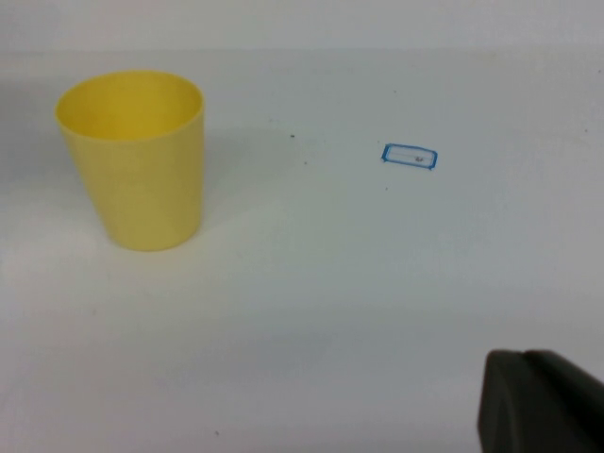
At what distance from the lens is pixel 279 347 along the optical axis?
0.287m

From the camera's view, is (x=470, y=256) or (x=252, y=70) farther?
(x=252, y=70)

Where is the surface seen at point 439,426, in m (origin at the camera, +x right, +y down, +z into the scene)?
(0.065, 0.087, 0.258)

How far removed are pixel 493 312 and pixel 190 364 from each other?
0.161m

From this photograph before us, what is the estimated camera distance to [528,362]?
10.6 centimetres

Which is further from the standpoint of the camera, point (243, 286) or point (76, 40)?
point (76, 40)

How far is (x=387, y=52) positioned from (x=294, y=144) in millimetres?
177

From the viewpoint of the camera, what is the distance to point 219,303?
1.010 ft

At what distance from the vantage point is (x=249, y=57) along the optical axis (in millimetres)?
525

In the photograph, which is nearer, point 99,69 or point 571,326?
point 571,326

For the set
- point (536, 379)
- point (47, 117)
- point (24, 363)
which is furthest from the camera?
point (47, 117)

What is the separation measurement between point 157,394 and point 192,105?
0.534ft

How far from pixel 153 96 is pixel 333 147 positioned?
0.136m

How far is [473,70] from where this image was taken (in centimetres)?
51.2

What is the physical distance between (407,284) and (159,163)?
0.150m

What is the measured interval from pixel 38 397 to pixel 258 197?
6.92 inches

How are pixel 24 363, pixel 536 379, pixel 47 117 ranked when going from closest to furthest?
pixel 536 379
pixel 24 363
pixel 47 117

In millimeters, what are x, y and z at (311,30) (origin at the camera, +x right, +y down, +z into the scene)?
(16, -190, 536)

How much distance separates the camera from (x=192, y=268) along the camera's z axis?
0.327 meters

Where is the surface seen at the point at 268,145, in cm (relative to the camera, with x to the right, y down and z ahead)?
(-1.9, -6.4, 42.0)

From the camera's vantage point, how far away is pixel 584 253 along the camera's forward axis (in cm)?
34.3

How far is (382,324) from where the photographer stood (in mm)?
299

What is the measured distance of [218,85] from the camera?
48.5cm
